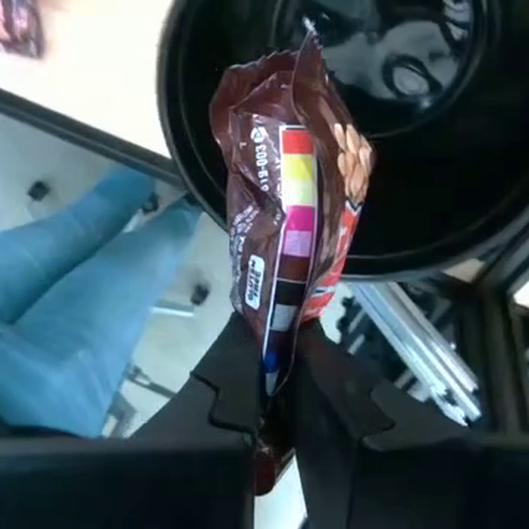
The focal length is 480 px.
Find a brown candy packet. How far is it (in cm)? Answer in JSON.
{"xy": [297, 155], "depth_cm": 7.9}
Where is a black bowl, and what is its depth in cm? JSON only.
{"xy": [462, 72], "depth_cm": 23.6}
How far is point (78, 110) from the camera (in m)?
0.340
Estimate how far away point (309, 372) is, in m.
0.078
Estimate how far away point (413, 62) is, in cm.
24.5
